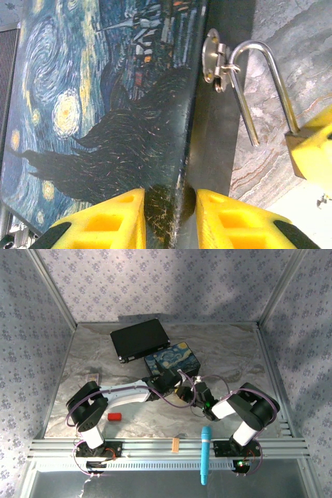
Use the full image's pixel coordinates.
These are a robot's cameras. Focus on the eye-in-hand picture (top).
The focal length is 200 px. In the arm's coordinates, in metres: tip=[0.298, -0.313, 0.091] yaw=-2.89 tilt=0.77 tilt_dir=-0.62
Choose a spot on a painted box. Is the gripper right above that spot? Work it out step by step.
Painted box: at (77, 103)
Going straight down, the gripper lands at: (171, 201)
Offset right in the picture ≈ -0.062 m
Offset up in the picture ≈ 0.051 m
Picture right, in the arm's axes = (cos(yaw), sin(yaw)) = (cos(-2.89), sin(-2.89)) = (-0.969, -0.249)
Picture up, in the arm's axes = (-sin(yaw), cos(yaw)) = (0.249, -0.969)
Move = offset right * picture right + offset up * picture up = -0.062 * (-0.969, -0.249) + 0.051 * (0.249, -0.969) = (0.073, -0.034) m
Target = tip + move = (0.298, -0.313) + (0.073, -0.034) = (0.371, -0.347) m
Distance to move = sqrt(0.073^2 + (-0.034)^2) = 0.081 m
Lined up (within 0.02 m)? 0.081 >= 0.02, so no
